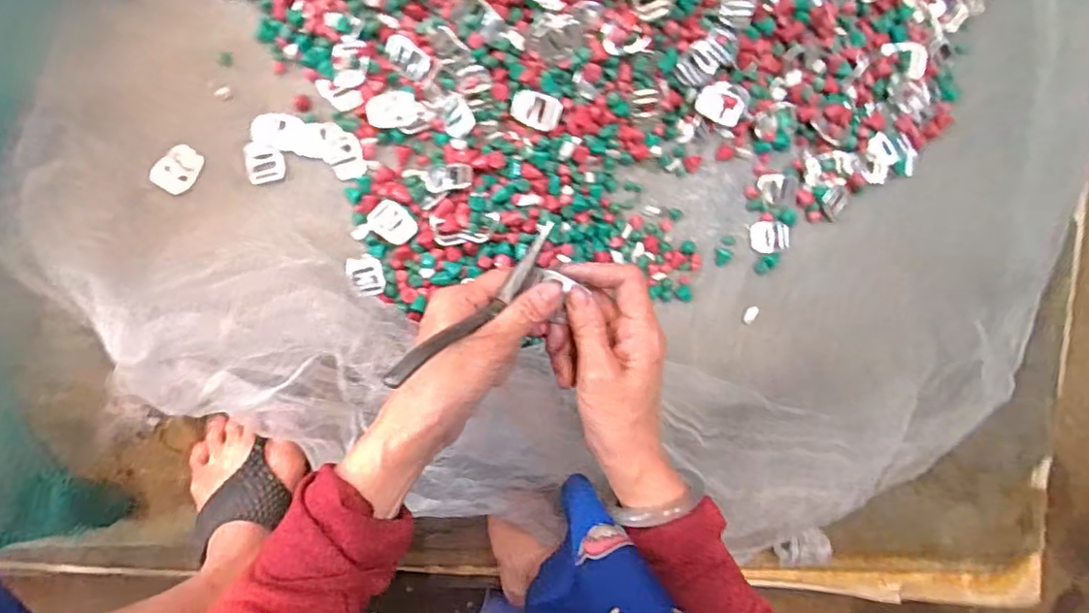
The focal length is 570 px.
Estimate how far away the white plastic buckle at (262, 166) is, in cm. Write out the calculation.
Opposite edges: (257, 142), (257, 185)
Real span ~ 3.8 cm
Span in pixels = 185 - 142 = 43 px
Depth = focal length * real span / span in pixels = 570 * 3.8 / 43 = 50.4 cm
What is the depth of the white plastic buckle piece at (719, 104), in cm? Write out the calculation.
Opposite edges: (701, 90), (742, 115)
Real span ~ 4.3 cm
Span in pixels = sqrt((742 - 701)**2 + (115 - 90)**2) = 48 px
Depth = focal length * real span / span in pixels = 570 * 4.3 / 48 = 51.1 cm
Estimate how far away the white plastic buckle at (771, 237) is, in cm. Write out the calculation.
Opposite edges: (749, 237), (789, 237)
Real span ~ 3.9 cm
Span in pixels = 789 - 749 = 40 px
Depth = focal length * real span / span in pixels = 570 * 3.9 / 40 = 55.6 cm
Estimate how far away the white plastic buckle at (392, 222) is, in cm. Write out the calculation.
Opposite edges: (372, 209), (414, 236)
Real span ~ 4.3 cm
Span in pixels = sqrt((414 - 372)**2 + (236 - 209)**2) = 50 px
Depth = focal length * real span / span in pixels = 570 * 4.3 / 50 = 49.0 cm
